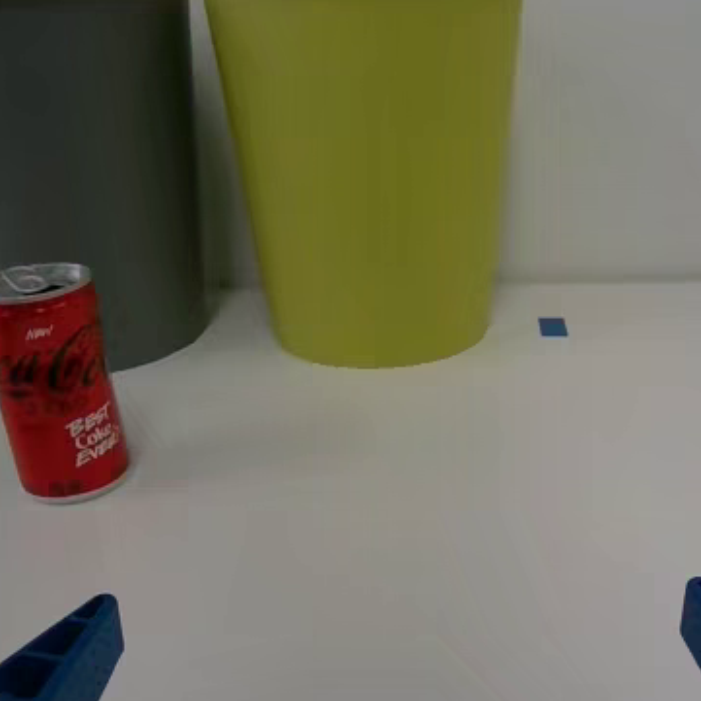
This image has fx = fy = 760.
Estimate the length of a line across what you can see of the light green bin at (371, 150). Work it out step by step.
True size ≈ 16.2 cm
Edges: (243, 168), (501, 168)
Size in pixels = 501 - 243 = 258 px
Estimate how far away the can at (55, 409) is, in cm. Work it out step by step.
True size ≈ 11.2 cm
Edges: (26, 266), (74, 500)
Size in pixels = sqrt((74 - 26)^2 + (500 - 266)^2) = 239 px
Depth = focal length * true size / size in pixels = 760 * 11.2 / 239 = 35.6 cm
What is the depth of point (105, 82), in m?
0.426
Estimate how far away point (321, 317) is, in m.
0.491
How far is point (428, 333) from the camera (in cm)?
49.6
